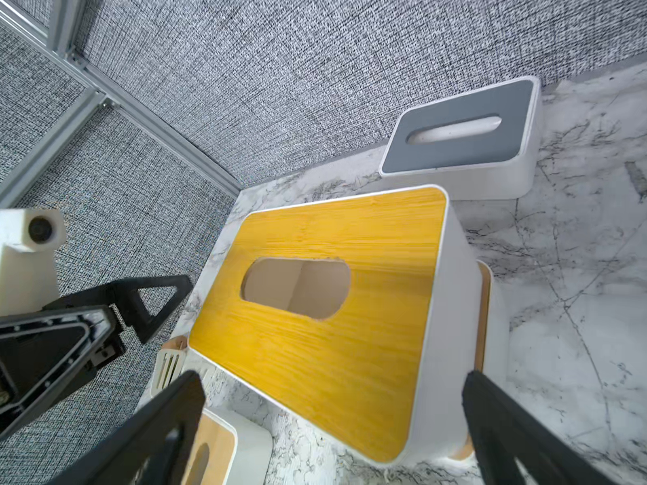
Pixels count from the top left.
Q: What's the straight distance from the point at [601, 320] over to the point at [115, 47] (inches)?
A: around 34.5in
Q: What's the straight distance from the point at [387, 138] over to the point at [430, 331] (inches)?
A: around 18.7in
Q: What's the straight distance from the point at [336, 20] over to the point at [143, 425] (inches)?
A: around 19.3in
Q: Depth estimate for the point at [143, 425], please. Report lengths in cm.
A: around 7.2cm
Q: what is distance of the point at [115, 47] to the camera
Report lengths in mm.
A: around 576mm
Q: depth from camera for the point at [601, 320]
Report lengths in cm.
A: around 21.9cm
